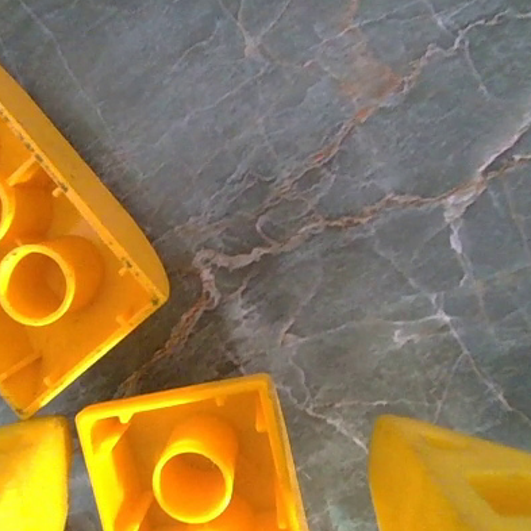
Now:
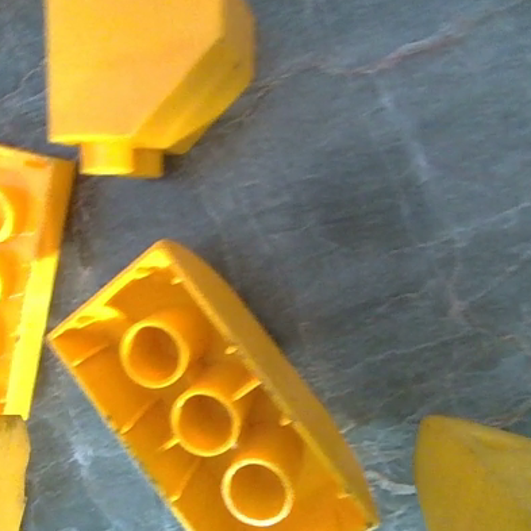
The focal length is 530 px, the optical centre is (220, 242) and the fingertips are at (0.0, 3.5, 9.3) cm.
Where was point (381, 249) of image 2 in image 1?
[163, 1]
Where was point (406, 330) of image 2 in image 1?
[205, 83]
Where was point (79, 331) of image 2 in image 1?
out of view
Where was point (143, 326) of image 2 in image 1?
out of view
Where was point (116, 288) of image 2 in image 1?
out of view
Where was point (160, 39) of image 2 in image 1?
out of view
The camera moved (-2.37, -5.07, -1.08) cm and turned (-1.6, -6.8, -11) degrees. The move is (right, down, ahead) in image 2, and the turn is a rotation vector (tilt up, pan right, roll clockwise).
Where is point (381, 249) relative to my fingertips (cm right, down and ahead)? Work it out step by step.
Match in image 1: (163, 1)
Lens distortion: small
Corrected for the turn = (163, 1) rotated by (1.6, 6.8, 11) degrees = (274, -17)
Shift in y = -17 - 249 = -266 px
Pixels from centre = -17 - 242 = -259 px
Depth = (focal length × move down - pixels from centre × move ahead) / shift = (530 × (-5.07) - (-259) × (-1.08)) / (-266) = (-2687.1 - 279.72) / (-266) = -2966.82 / (-266) = 11.2 cm
Right of the camera = (x - centre x) × depth / focal length = (381 - 220) × 11.2 / 530 = 3.4 cm
Down from the camera = (y - centre y) × depth / focal length = (249 - 242) × 11.2 / 530 = 0.1 cm
Offset = (right, down, depth) - fingertips = (3.4, 0.1, 11.2) - (0.0, 3.5, 9.3) = (3.4, -3.4, 1.9) cm
Would closing now pinch that exact spot? no
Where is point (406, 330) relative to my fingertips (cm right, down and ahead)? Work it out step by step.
Match in image 1: (205, 83)
Lens distortion: small
Corrected for the turn = (205, 83) rotated by (1.6, 6.8, 11) degrees = (300, 72)
Shift in y = 72 - 330 = -258 px
Pixels from centre = 72 - 242 = -170 px
Depth = (focal length × move down - pixels from centre × move ahead) / shift = (530 × (-5.07) - (-170) × (-1.08)) / (-258) = (-2687.1 - 183.6) / (-258) = -2870.7 / (-258) = 11.1 cm
Right of the camera = (x - centre x) × depth / focal length = (406 - 220) × 11.1 / 530 = 3.9 cm
Down from the camera = (y - centre y) × depth / focal length = (330 - 242) × 11.1 / 530 = 1.8 cm
Offset = (right, down, depth) - fingertips = (3.9, 1.8, 11.1) - (0.0, 3.5, 9.3) = (3.9, -1.7, 1.8) cm
Would closing now pinch that exact spot? no
